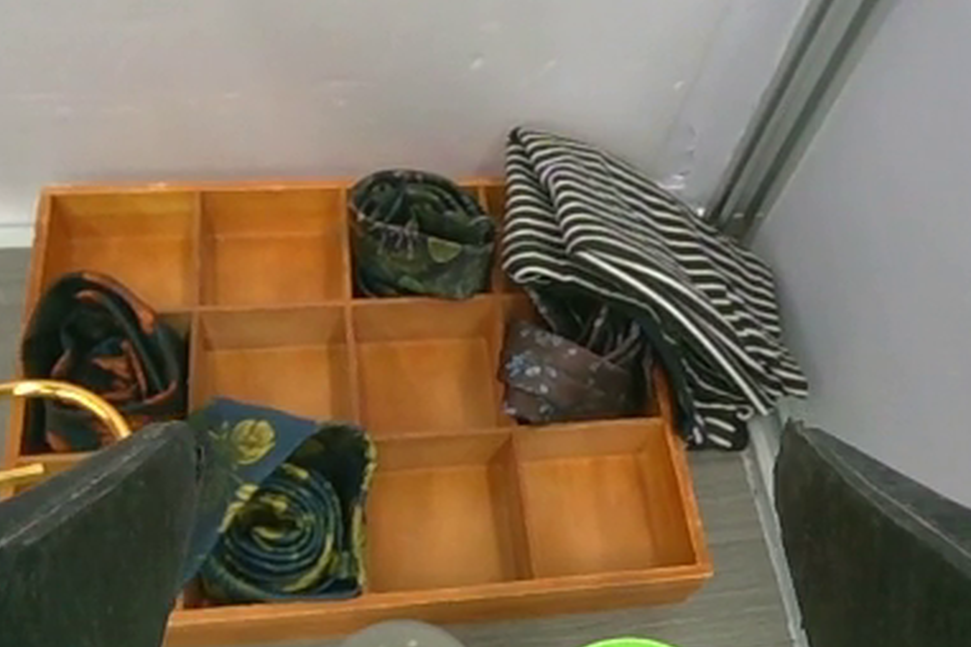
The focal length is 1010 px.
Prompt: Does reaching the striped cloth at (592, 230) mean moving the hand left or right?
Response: right

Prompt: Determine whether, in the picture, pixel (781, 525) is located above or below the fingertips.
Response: below

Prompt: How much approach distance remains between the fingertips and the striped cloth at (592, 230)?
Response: 29.1 cm

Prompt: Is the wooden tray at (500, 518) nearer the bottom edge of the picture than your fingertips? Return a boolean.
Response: true

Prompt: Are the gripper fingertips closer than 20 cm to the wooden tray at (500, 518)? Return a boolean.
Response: false

